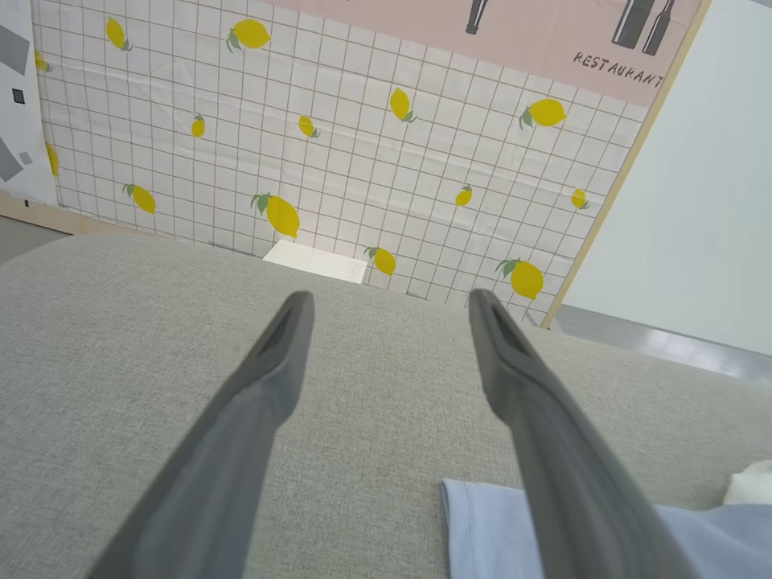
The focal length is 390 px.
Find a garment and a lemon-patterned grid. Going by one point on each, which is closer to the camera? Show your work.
Garment: at (746, 541), depth ≈ 20.5 cm
Lemon-patterned grid: at (371, 174), depth ≈ 83.8 cm
Depths: 20.5 < 83.8
Closer: garment
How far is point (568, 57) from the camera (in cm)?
70.5
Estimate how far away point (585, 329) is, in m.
1.17
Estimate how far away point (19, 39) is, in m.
0.78
